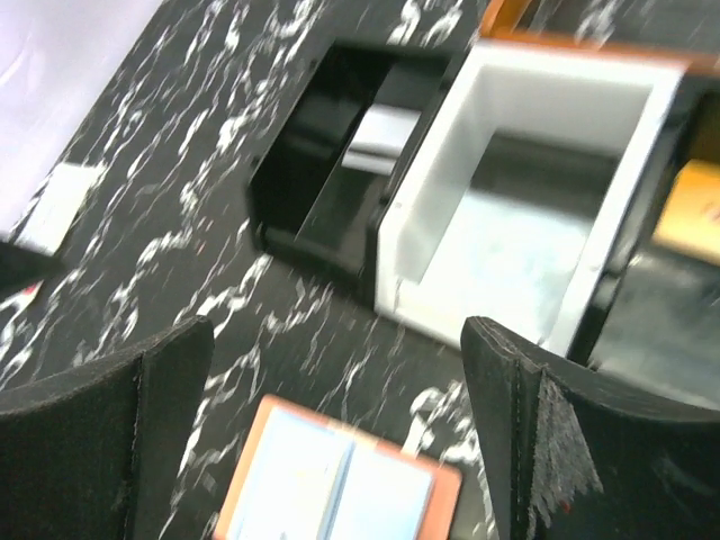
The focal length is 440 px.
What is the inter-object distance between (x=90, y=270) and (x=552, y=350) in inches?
18.23

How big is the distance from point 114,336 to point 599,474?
456 mm

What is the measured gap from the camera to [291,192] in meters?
0.361

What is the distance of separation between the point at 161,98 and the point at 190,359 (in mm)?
513

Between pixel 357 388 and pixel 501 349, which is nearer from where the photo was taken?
pixel 501 349

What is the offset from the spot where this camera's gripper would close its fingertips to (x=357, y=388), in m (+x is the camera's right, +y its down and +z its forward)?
(0.005, 0.066, 0.172)

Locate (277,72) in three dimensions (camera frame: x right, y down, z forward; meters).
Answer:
(-0.089, -0.215, 0.471)

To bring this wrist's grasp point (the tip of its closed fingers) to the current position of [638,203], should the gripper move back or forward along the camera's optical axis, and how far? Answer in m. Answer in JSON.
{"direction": "forward", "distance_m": 0.070}

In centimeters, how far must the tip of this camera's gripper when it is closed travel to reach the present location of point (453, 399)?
17.4

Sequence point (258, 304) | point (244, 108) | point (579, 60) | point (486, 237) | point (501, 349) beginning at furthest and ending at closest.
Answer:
point (244, 108)
point (258, 304)
point (486, 237)
point (579, 60)
point (501, 349)

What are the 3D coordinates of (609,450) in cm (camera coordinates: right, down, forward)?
(3.6, 2.6, 6.4)

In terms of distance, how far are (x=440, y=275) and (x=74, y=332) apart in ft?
1.243

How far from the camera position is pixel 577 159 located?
31.1cm

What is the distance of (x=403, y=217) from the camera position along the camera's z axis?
0.269 metres

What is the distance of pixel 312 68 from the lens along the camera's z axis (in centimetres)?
34.1

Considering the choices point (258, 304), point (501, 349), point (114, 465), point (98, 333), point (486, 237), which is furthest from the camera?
point (98, 333)

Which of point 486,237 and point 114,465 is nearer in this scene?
point 114,465

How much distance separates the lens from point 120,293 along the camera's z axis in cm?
44.5

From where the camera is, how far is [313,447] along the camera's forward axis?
307 millimetres

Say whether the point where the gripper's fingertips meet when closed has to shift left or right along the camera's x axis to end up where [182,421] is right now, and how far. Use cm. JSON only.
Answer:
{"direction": "left", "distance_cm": 3.9}

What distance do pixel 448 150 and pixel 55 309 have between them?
445mm

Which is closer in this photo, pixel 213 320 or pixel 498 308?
pixel 498 308

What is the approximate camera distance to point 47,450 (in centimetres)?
6.5

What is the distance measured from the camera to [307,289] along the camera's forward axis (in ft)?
1.197

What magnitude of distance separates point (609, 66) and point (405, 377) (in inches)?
9.09

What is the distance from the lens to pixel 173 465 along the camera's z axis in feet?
0.368

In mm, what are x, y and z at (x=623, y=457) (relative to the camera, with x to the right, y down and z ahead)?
(36, 25, 60)
